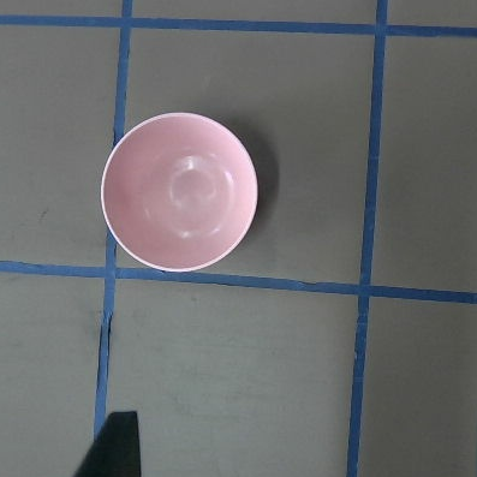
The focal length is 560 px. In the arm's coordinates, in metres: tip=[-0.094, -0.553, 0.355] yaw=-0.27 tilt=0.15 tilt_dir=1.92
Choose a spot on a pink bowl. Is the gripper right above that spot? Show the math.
Pink bowl: pixel (179, 185)
Going straight down, the gripper lands at: (309, 291)
Offset right in the picture ~ -0.120 m
Offset up in the picture ~ 0.099 m
Picture right, in the arm's axes = (cos(yaw), sin(yaw)) = (cos(-0.27), sin(-0.27)) = (0.964, -0.267)
Picture up, in the arm's axes = (-sin(yaw), cos(yaw)) = (0.267, 0.964)
Move = offset right * picture right + offset up * picture up = -0.120 * (0.964, -0.267) + 0.099 * (0.267, 0.964) = (-0.089, 0.127) m
Target = tip + move = (-0.094, -0.553) + (-0.089, 0.127) = (-0.183, -0.426) m
Distance to move = sqrt((-0.089)**2 + 0.127**2) = 0.155 m
Lined up (within 0.02 m)? 0.155 >= 0.02, so no
